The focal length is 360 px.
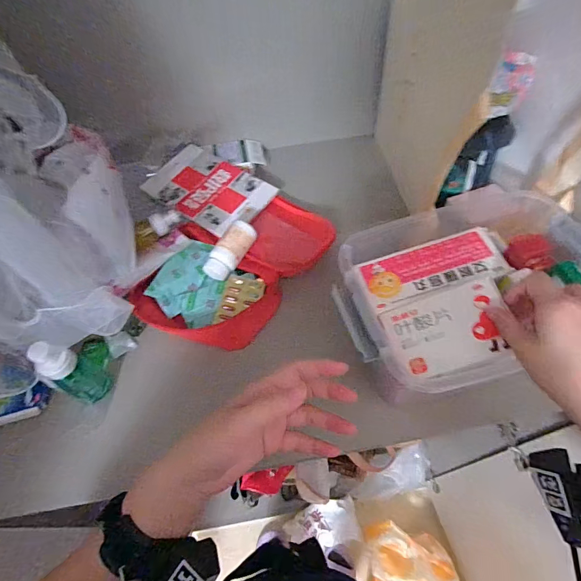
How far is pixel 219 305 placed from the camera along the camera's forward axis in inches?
21.17

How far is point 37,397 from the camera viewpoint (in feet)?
1.581

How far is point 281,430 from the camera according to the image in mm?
338

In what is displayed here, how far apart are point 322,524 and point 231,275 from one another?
111.0 centimetres

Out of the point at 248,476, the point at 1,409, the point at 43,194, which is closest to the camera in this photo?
the point at 43,194

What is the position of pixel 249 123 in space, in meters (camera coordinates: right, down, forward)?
(-0.083, -0.340, 0.737)

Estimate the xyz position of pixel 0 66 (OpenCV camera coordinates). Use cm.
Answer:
(-27.1, -20.9, 33.7)

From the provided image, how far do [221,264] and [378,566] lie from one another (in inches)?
47.34

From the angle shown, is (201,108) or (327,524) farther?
(327,524)

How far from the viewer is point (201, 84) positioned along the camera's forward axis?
0.660 meters

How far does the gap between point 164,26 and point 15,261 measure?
45.4cm

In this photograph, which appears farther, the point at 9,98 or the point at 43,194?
the point at 43,194

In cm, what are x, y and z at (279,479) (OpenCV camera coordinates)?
(-3.3, 57.8, 110.5)

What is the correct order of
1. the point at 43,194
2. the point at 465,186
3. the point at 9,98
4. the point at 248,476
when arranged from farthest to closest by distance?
the point at 248,476, the point at 465,186, the point at 43,194, the point at 9,98

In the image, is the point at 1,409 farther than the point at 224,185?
No

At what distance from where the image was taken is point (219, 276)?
54.8 centimetres

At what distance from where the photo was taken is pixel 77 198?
0.448 meters

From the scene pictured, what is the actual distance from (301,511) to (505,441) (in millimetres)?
841

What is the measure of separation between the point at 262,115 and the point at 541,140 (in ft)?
1.620

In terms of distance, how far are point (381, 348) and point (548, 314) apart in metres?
0.143

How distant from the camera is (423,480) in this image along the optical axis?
1267 millimetres

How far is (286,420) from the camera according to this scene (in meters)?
0.338

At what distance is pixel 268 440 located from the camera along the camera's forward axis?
1.096 feet
